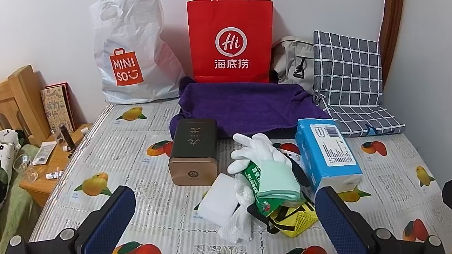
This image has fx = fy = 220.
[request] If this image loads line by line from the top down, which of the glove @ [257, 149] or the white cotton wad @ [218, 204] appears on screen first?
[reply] the glove
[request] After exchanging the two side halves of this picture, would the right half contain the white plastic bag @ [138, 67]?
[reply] yes
